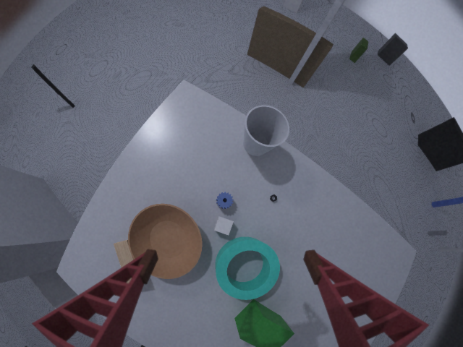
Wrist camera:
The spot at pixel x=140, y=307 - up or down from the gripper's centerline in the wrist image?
Down.
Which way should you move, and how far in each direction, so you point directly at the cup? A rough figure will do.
Right by 7 centimeters and up by 5 centimeters.
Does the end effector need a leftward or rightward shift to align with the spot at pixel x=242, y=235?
Right.
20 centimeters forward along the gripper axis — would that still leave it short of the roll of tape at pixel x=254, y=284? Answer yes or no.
No.
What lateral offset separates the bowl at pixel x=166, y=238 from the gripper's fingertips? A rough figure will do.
Left by 12 centimeters.
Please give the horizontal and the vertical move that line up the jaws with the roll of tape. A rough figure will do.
Right by 4 centimeters and down by 21 centimeters.
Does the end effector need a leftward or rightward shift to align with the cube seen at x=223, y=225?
Left.
